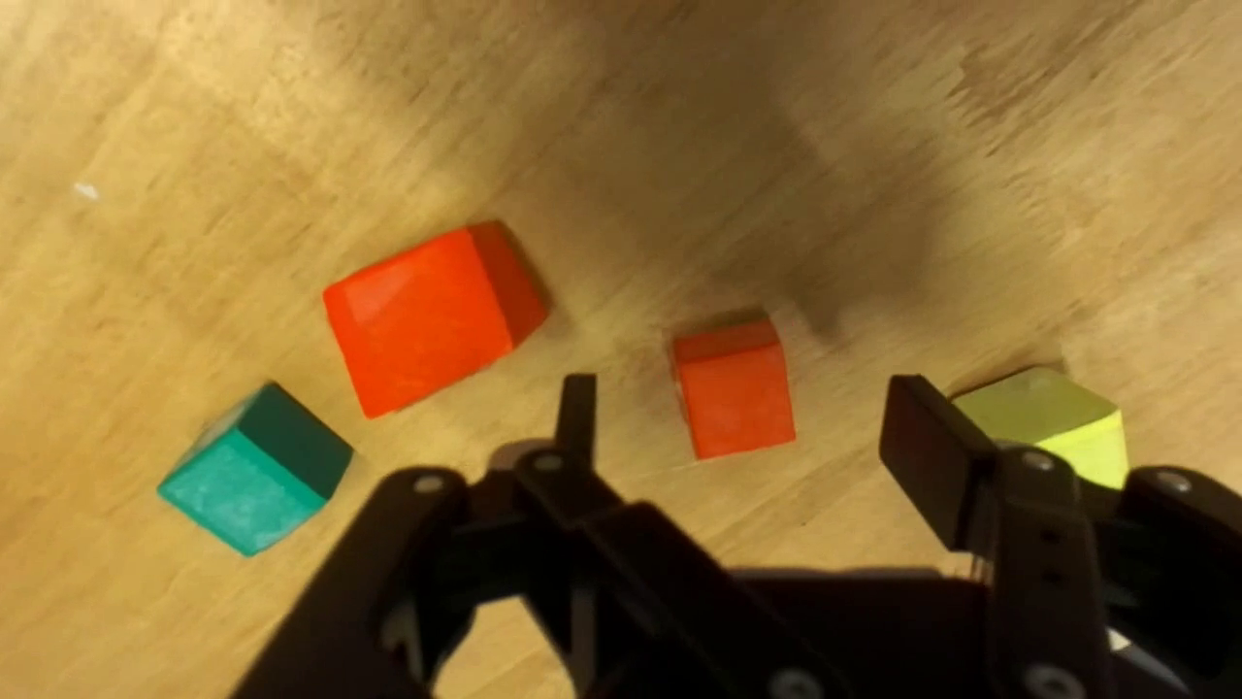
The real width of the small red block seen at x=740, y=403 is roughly 1.1 inches.
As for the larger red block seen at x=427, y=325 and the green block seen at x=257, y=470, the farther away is the green block.
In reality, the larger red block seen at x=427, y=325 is 1.2 inches wide.
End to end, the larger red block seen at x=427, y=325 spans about 2.0 inches.
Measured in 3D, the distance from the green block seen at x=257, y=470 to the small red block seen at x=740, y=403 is 5.1 inches.
